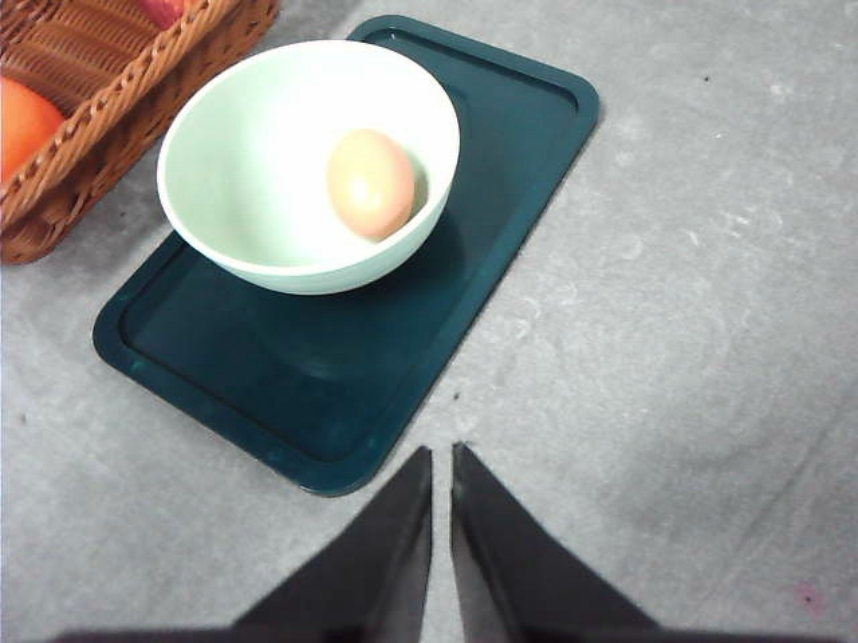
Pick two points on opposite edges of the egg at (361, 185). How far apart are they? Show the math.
True size ~ 4.5 cm
Opposite edges: (326, 185), (417, 185)
Size in the image = 417 - 326 = 91 px
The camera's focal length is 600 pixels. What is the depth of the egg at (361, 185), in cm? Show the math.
Depth = focal length * true size / size in the image = 600 * 4.5 / 91 = 29.7 cm
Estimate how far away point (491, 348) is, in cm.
28.7
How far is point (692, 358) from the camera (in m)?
0.28
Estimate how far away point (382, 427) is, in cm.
26.7
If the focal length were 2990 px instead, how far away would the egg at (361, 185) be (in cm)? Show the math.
Depth = focal length * true size / size in the image = 2990 * 4.5 / 91 = 147.9 cm
